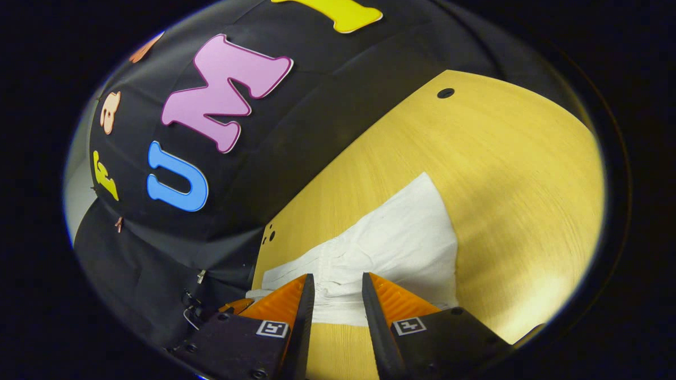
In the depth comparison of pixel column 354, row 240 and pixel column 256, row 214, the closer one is pixel column 354, row 240.
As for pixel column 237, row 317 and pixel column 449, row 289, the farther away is pixel column 449, row 289.
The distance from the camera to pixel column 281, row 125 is 18.5 in.
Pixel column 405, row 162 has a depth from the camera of 13.7 in.
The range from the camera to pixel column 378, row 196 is 13.9 in.
